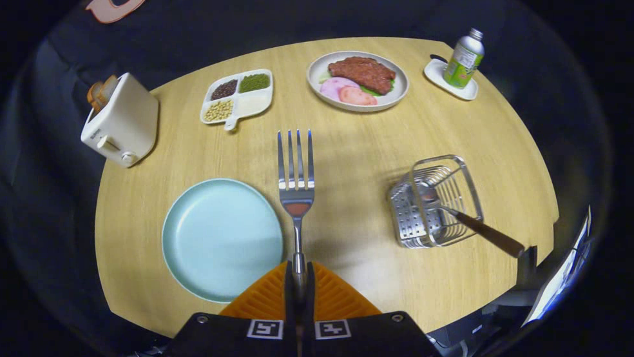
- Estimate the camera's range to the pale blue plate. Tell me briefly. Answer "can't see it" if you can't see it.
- It's about 28.8 centimeters away.
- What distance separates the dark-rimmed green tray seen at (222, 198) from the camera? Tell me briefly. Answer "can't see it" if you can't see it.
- can't see it
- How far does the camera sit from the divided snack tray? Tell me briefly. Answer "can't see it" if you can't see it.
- Around 38.1 centimeters.
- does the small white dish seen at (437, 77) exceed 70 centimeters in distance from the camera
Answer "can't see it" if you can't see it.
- Nope
